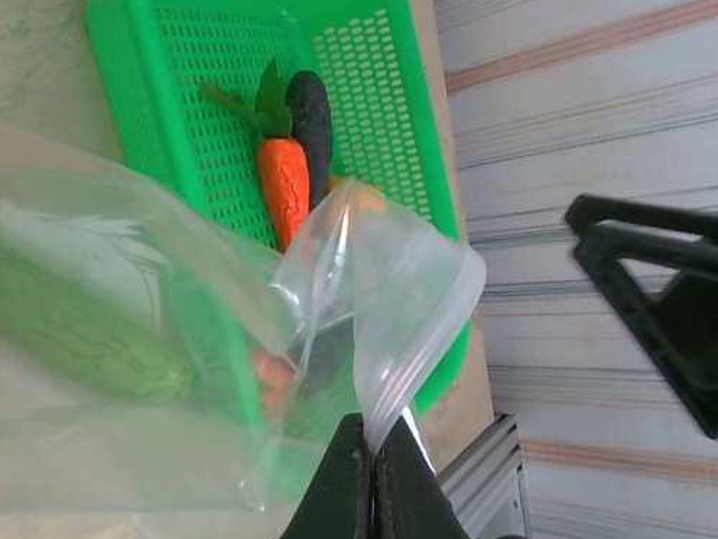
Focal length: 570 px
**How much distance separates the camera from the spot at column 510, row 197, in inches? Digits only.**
29.5

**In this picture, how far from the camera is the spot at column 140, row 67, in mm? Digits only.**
268

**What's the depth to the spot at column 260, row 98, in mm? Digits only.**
424

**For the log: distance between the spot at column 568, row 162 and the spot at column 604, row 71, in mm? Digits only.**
114

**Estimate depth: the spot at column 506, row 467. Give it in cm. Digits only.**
76.4

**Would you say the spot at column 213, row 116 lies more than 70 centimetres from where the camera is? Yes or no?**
no

